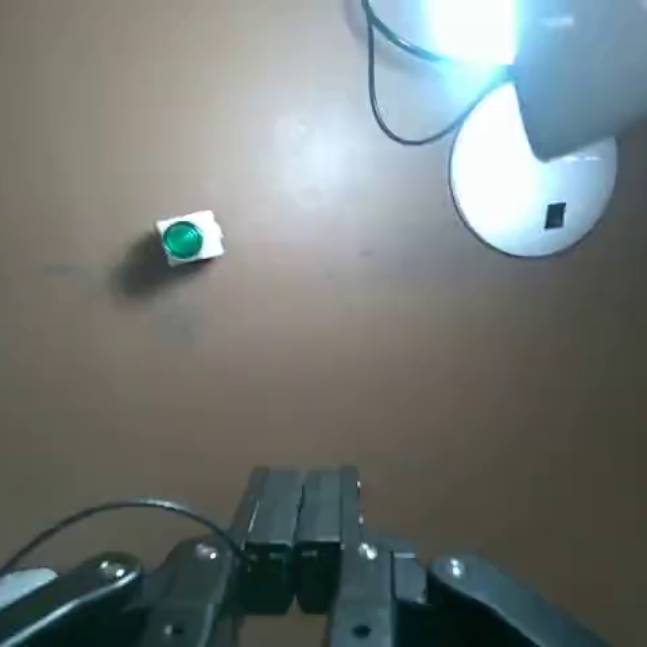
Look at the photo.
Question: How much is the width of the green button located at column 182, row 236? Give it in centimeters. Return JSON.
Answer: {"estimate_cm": 2.3}

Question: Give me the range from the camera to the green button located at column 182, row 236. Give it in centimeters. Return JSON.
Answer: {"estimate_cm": 31.7}

